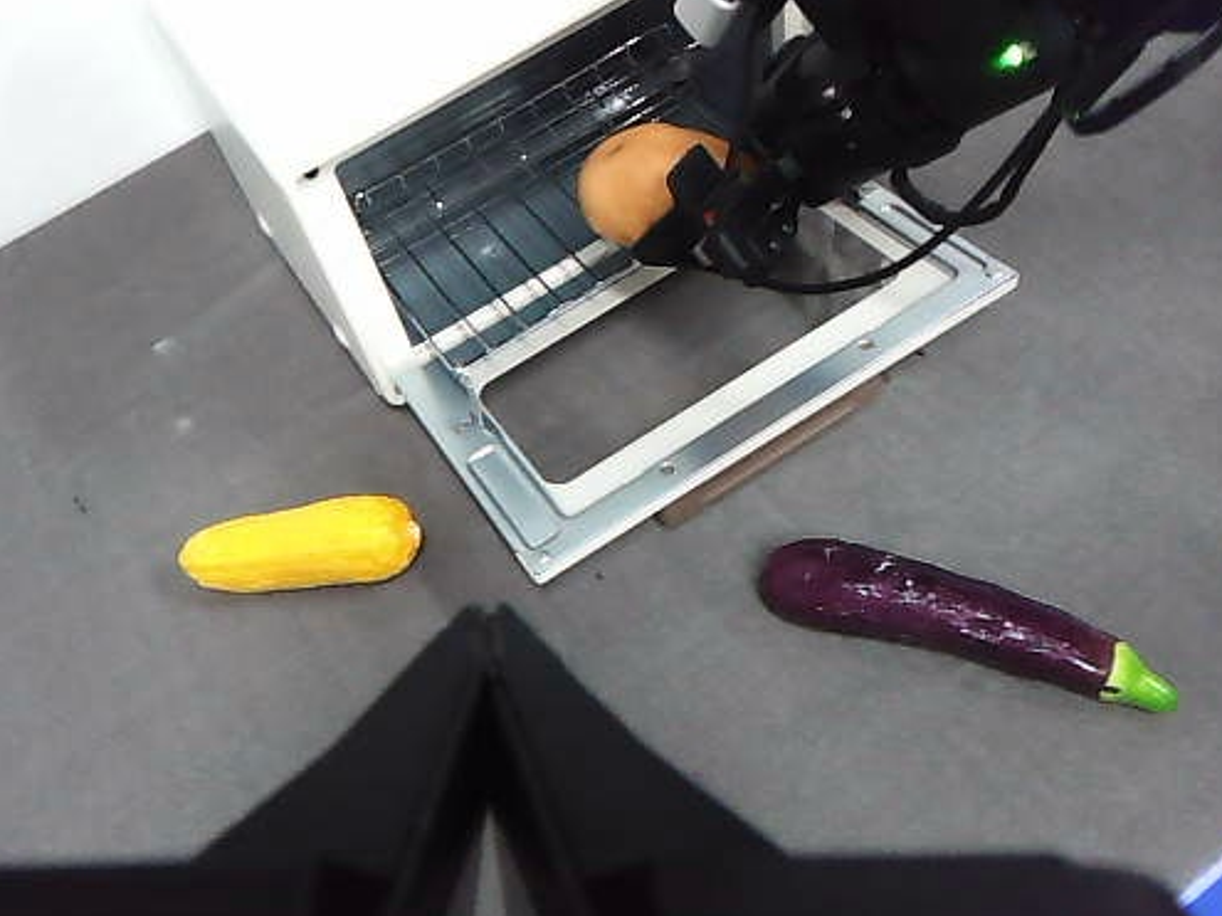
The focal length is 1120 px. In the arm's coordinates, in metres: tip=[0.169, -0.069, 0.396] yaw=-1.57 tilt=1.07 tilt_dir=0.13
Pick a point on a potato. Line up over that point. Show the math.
Potato: pixel (623, 181)
Spot straight below the gripper: below the image
Error right in the image ≈ 0.012 m
Error up in the image ≈ 0.377 m
Image right, in the arm's axes = (cos(yaw), sin(yaw)) = (cos(-1.57), sin(-1.57)) = (0.001, -1.000)
Image up, in the arm's axes = (-sin(yaw), cos(yaw)) = (1.000, 0.001)
Move = error right * image right + error up * image up = 0.012 * (0.001, -1.000) + 0.377 * (1.000, 0.001) = (0.377, -0.012) m
New position = tip + move = (0.169, -0.069) + (0.377, -0.012) = (0.546, -0.081) m
Length of the move = sqrt(0.377^2 + (-0.012)^2) = 0.377 m
Already lined up (within 0.02 m)? 0.377 >= 0.02, so no
